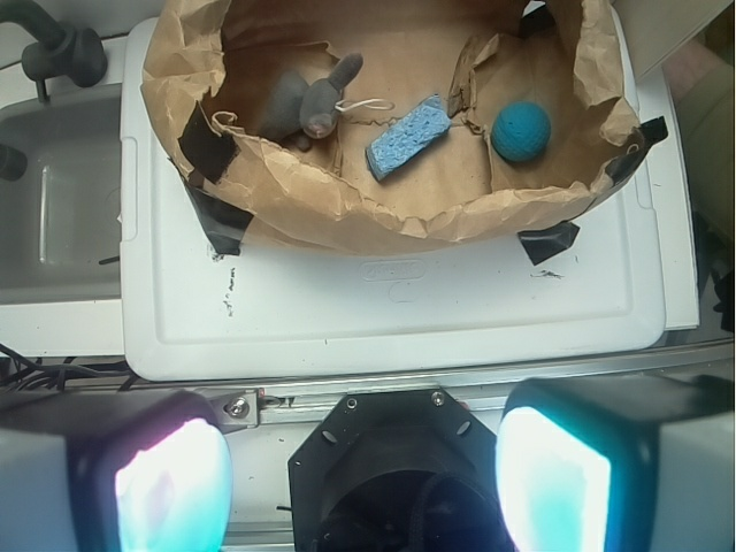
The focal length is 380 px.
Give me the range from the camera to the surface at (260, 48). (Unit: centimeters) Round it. roughly 30 centimeters
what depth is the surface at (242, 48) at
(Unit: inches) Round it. roughly 12 inches
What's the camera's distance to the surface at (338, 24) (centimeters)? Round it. roughly 29 centimeters
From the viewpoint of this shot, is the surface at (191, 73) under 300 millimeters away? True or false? true
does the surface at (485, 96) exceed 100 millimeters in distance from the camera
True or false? true
